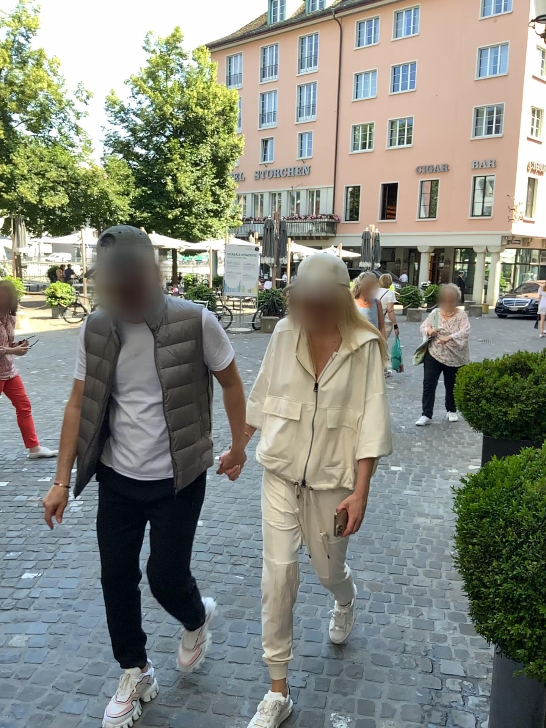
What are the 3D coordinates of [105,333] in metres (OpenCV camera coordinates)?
(-0.57, -0.10, 2.04)

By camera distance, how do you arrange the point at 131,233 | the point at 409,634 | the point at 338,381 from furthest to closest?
the point at 409,634, the point at 338,381, the point at 131,233

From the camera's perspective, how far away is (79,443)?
2098 millimetres

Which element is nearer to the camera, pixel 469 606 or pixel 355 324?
pixel 469 606

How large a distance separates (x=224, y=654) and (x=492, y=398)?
229 cm

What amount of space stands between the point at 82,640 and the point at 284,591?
1.08 m

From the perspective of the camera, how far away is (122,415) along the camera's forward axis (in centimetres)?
208

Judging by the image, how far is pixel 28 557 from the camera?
3.44 m

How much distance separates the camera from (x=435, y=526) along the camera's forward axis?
12.9ft

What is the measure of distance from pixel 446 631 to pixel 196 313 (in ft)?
6.13

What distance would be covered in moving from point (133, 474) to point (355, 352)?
88cm

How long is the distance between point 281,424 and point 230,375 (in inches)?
10.3

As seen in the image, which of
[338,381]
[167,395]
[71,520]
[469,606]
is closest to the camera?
[469,606]

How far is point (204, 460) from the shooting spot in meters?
2.11

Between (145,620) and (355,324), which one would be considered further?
(145,620)

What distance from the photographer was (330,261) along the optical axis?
202 cm

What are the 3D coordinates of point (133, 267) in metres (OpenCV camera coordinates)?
(-0.42, -0.28, 1.83)

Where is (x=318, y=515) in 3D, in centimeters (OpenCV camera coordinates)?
(16, 55, 219)

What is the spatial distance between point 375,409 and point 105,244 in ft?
3.39

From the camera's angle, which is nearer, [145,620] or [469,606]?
[469,606]

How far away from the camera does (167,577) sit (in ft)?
7.04

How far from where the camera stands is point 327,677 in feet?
7.99

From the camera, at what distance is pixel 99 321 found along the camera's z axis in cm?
207
